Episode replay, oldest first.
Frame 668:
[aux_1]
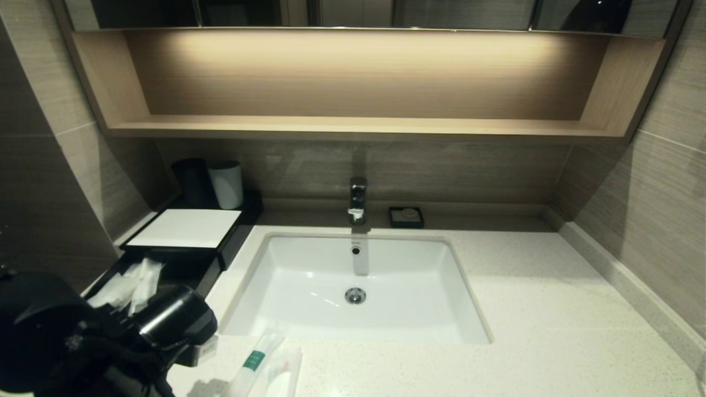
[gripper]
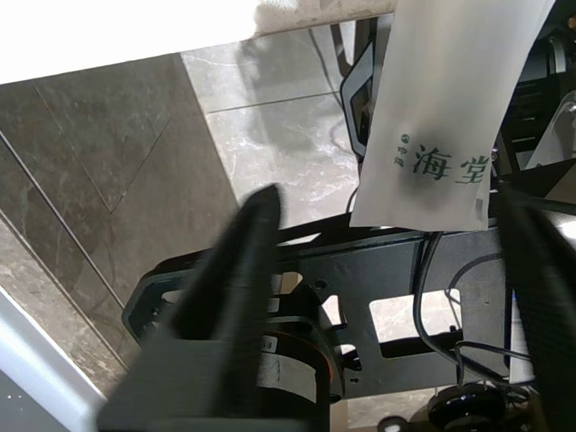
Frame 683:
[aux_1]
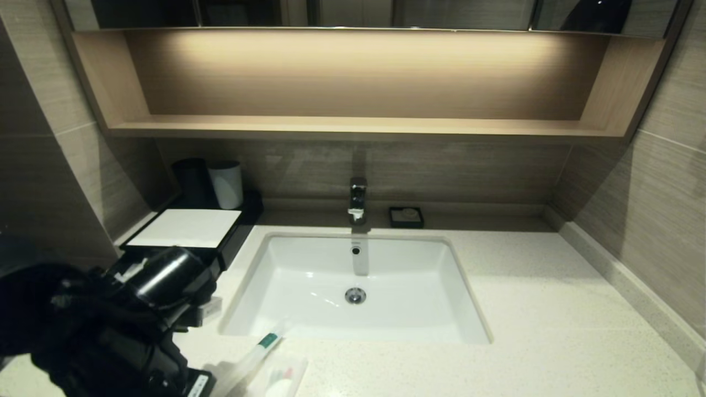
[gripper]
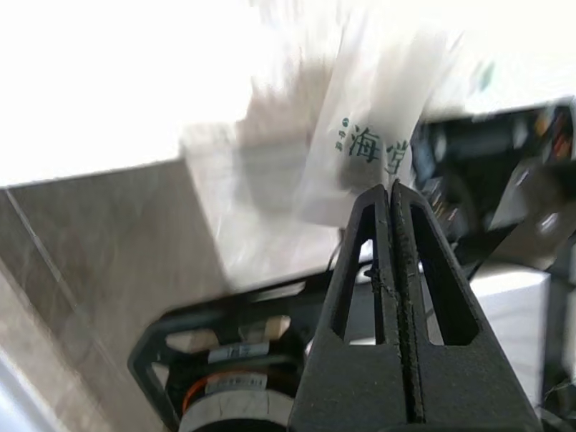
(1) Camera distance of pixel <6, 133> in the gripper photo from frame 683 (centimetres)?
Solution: about 17.1 centimeters
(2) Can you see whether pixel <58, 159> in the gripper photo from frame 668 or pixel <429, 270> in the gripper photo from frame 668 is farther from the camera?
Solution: pixel <58, 159> in the gripper photo from frame 668
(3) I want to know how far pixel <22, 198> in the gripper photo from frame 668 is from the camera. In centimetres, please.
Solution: about 53.6 centimeters
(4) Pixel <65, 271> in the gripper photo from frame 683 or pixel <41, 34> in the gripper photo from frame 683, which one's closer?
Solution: pixel <41, 34> in the gripper photo from frame 683
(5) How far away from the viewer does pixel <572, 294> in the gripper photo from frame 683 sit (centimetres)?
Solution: about 28.6 centimeters
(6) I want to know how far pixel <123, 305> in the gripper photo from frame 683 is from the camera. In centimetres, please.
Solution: about 76.9 centimeters
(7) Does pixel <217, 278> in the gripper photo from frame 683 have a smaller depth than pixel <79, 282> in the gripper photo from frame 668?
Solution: no
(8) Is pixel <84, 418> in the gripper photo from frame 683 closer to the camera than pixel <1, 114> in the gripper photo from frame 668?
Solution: no
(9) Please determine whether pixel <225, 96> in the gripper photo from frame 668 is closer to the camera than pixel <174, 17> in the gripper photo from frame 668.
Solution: no
